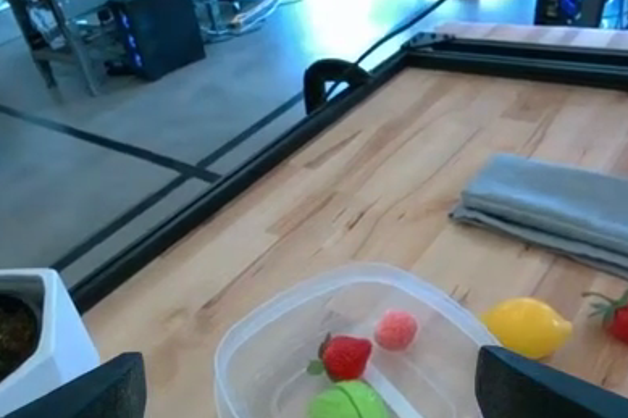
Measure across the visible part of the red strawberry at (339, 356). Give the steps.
Physical span: about 3.3 cm
Opposite edges: (319, 350), (366, 365)
Apparent span = sqrt((366 - 319)^2 + (365 - 350)^2) = 49 px
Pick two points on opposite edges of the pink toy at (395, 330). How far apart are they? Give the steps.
Physical span: about 3.1 cm
Opposite edges: (386, 349), (405, 312)
Apparent span = sqrt((405 - 386)^2 + (349 - 312)^2) = 42 px
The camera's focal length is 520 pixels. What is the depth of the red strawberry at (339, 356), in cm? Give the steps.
Distance = focal length * physical span / apparent span = 520 * 3.3 / 49 = 35.0 cm
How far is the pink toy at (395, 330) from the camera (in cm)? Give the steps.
Distance = focal length * physical span / apparent span = 520 * 3.1 / 42 = 38.4 cm
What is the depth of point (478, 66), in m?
0.72
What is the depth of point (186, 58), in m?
3.79
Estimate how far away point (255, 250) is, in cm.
52.2
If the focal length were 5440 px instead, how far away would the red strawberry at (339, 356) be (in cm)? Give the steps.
Distance = focal length * physical span / apparent span = 5440 * 3.3 / 49 = 366.4 cm
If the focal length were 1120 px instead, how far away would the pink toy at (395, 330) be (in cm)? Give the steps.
Distance = focal length * physical span / apparent span = 1120 * 3.1 / 42 = 82.7 cm
